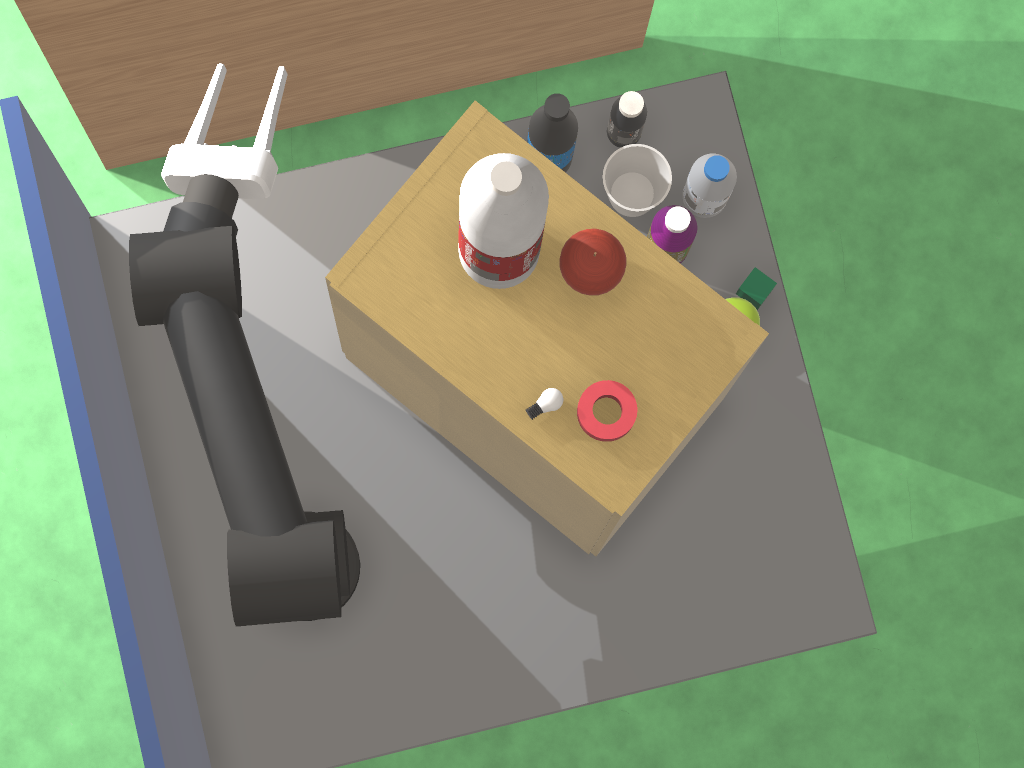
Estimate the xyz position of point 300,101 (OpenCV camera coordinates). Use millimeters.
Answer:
(-321, -428, 3686)

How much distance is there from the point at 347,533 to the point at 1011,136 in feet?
4.699

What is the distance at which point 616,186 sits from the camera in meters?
3.090

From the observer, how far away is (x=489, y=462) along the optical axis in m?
2.932

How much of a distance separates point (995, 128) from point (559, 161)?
1095 mm

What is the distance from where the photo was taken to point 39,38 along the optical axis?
3.137 metres

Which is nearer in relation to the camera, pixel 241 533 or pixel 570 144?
pixel 241 533

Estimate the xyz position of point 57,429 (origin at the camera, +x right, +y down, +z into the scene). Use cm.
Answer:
(-69.6, 7.0, 372.0)

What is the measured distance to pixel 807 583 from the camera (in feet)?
9.895

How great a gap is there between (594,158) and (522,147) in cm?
46.7

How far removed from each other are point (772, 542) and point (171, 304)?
86.5 cm

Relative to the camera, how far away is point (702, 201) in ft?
9.892

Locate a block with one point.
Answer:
[756,288]

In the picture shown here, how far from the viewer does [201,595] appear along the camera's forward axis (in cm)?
299.3

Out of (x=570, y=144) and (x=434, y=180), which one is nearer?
(x=434, y=180)

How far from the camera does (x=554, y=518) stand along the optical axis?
295.1 cm

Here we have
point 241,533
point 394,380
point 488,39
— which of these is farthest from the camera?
point 488,39

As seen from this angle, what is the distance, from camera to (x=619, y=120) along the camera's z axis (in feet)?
9.864
